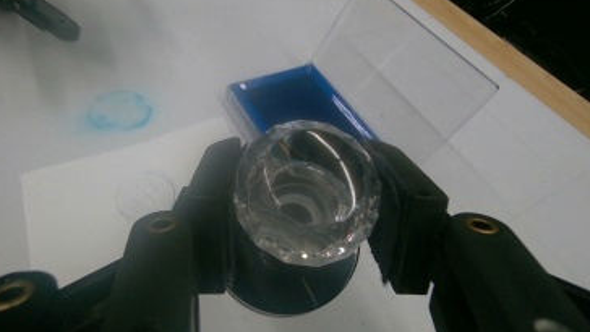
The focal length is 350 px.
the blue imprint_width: 2 inches
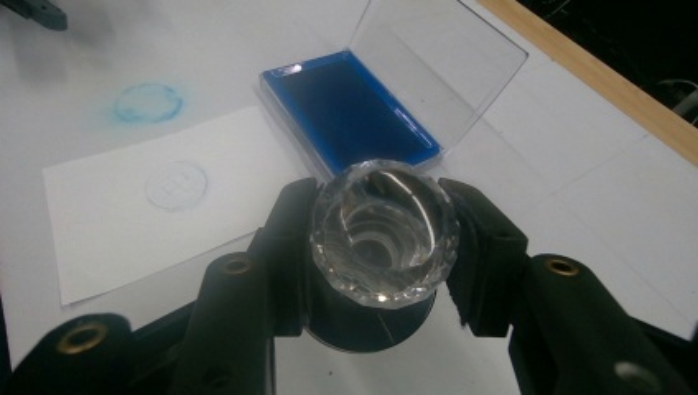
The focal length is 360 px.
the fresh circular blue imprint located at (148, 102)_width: 2 inches
